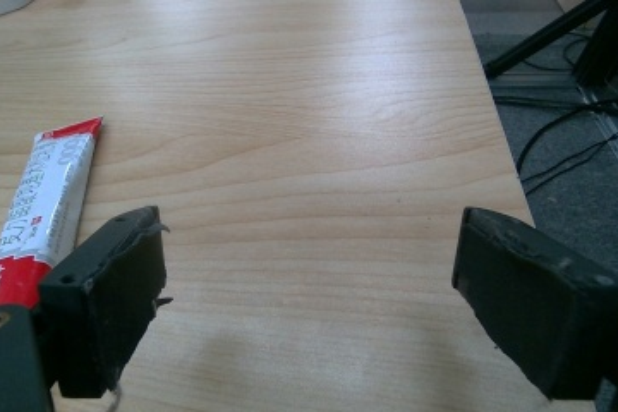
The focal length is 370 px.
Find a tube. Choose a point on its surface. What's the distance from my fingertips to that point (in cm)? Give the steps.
Where the fingertips would meet: at (308, 227), depth ≈ 11.2 cm
Tube: at (45, 210), depth ≈ 13.5 cm
Ahead = object depth - fingertip depth = 13.5 - 11.2 = 2.3 cm
Right of the fingertips ≈ -9.4 cm
Down from the fingertips ≈ -0.5 cm
Distance = √(ahead² + right² + down²) = √(2.3² + (-9.4)² + (-0.5)²) = 9.7 cm
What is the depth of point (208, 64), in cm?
21.7
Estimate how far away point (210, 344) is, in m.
0.114
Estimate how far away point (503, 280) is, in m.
0.075
